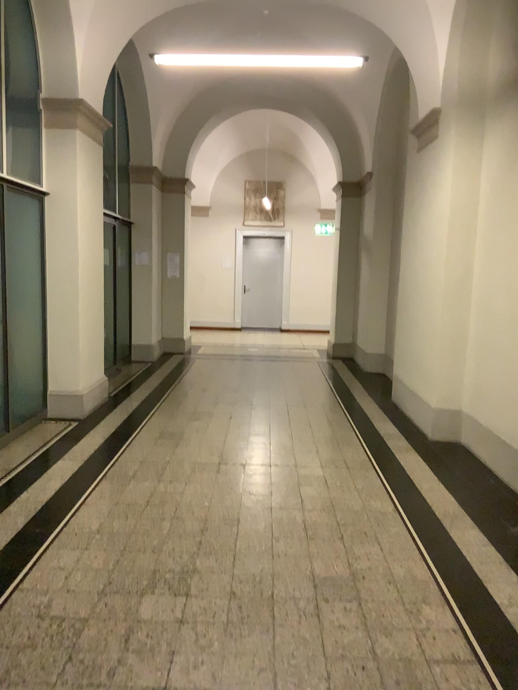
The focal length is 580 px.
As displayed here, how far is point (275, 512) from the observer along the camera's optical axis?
11.8ft

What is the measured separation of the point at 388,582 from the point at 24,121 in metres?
4.51

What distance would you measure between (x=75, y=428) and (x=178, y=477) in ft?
4.35

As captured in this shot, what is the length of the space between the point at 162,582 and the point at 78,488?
134cm

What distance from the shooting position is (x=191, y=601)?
2.63 m

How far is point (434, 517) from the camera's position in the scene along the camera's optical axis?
11.8 ft

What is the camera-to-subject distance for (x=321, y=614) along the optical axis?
101 inches

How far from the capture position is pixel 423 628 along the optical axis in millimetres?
2480

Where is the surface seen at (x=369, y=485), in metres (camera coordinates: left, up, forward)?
(-0.79, -1.04, 4.07)

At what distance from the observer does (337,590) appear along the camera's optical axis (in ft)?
9.02

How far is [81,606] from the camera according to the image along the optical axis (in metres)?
2.57

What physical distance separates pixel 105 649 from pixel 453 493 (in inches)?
102

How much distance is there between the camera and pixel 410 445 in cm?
493

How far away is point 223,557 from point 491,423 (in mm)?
2640

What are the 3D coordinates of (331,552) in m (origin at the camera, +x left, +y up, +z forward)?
(-0.40, -1.16, 3.11)

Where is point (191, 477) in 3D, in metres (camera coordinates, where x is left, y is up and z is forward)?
(0.47, -1.00, 4.12)

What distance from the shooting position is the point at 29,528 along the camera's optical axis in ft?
10.9
